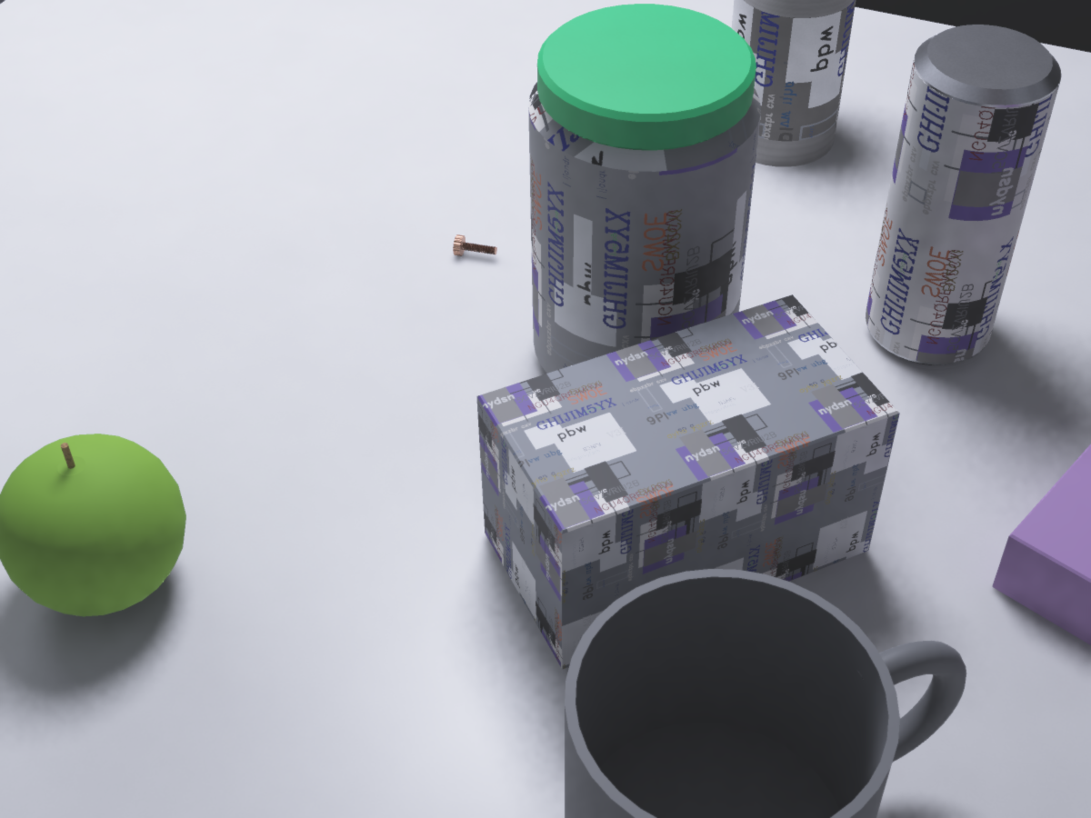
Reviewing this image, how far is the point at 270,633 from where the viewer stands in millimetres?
517

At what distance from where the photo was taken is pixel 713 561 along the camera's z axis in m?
0.500

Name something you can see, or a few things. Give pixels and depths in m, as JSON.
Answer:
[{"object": "jar", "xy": [638, 178], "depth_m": 0.509}, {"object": "mug", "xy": [741, 703], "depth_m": 0.474}]

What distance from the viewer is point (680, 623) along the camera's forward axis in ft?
1.459

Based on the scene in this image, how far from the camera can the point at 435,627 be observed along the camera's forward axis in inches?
20.40

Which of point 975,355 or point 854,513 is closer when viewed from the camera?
point 854,513

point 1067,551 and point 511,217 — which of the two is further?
point 511,217

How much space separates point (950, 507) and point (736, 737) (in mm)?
138

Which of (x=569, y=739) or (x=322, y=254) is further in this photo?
(x=322, y=254)

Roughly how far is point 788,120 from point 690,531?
0.287 m

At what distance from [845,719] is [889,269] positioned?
220 millimetres

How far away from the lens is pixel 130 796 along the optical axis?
18.54 inches

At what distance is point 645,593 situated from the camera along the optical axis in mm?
427

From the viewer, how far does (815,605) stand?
424mm

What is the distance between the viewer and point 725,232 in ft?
1.773

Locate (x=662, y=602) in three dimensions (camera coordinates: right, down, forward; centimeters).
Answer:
(3.5, 5.8, 43.4)

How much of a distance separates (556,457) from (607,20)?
0.174m

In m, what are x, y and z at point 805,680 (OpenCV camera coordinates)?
(0.080, 0.083, 0.448)
